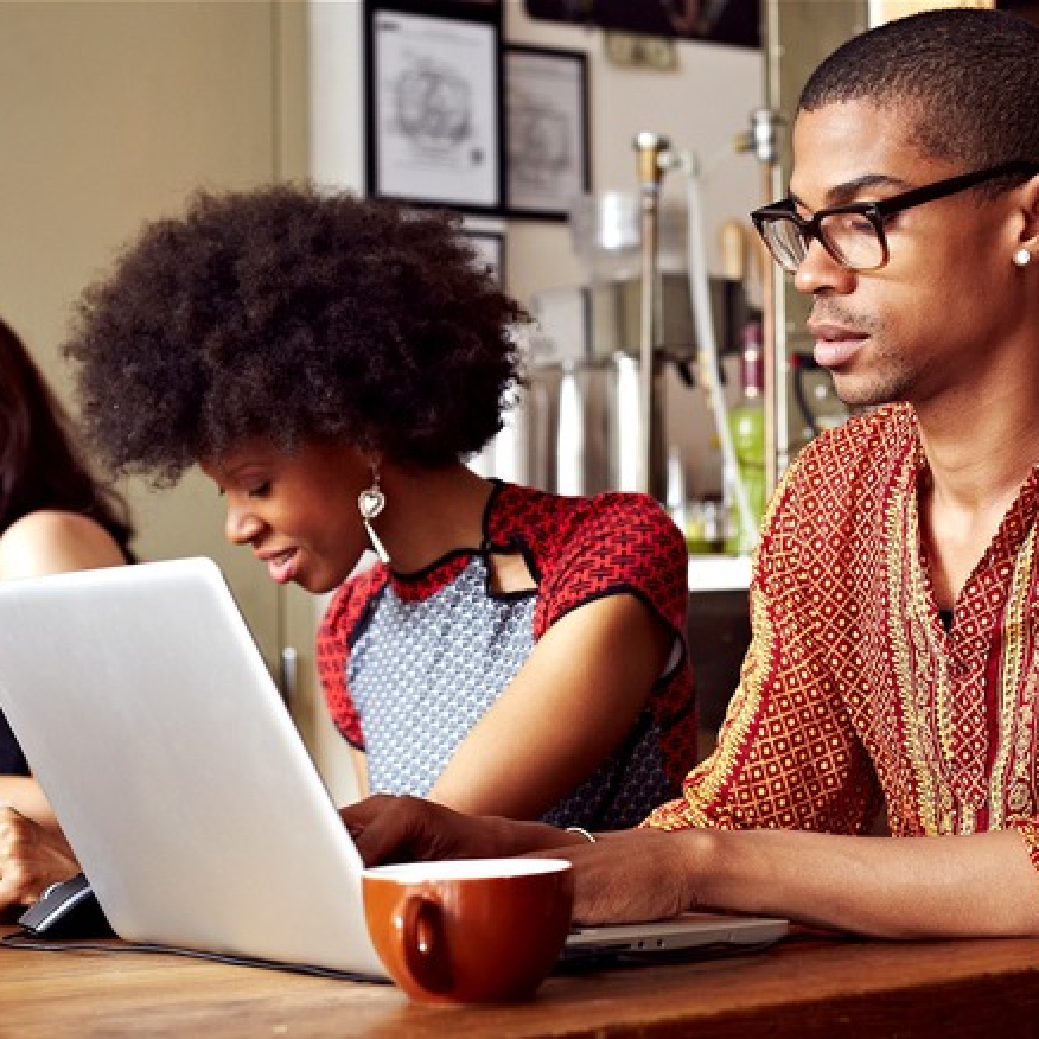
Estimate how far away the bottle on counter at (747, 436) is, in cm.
334.4
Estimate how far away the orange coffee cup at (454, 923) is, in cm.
95.2
